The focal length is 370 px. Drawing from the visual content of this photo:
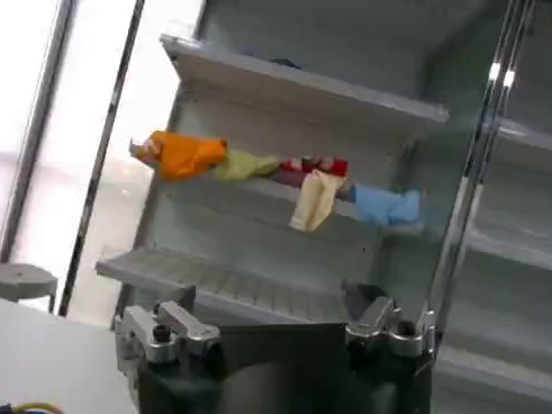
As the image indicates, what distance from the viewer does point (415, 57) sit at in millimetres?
1430

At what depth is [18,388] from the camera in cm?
35.7

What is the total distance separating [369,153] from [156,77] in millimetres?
972

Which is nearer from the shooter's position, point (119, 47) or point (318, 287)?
point (318, 287)

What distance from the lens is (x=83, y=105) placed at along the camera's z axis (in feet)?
5.474

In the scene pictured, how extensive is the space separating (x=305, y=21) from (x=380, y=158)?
0.592 metres

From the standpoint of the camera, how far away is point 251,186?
1.071m

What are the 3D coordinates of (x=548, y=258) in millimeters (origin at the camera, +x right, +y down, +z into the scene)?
(778, 147, 1080)

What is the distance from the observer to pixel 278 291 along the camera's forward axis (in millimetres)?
1286

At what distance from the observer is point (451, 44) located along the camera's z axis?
1.269m

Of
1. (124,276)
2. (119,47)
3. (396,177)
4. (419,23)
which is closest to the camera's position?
(124,276)

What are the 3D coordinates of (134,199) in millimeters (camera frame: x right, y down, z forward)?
(-627, -32, 1624)

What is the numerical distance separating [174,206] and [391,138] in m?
0.865

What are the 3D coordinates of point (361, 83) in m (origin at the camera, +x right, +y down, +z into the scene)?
(0.325, -0.469, 1.440)

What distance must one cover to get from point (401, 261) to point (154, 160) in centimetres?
84.9

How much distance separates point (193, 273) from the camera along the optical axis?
4.025 feet

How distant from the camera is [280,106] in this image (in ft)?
4.536

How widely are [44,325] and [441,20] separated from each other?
136.8 centimetres

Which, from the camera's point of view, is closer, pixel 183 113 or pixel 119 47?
pixel 183 113

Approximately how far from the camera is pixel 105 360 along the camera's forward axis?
45.2 cm

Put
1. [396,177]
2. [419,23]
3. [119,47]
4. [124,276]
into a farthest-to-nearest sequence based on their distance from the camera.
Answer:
[119,47]
[396,177]
[419,23]
[124,276]

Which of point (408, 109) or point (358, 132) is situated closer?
point (408, 109)

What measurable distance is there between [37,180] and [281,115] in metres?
1.179
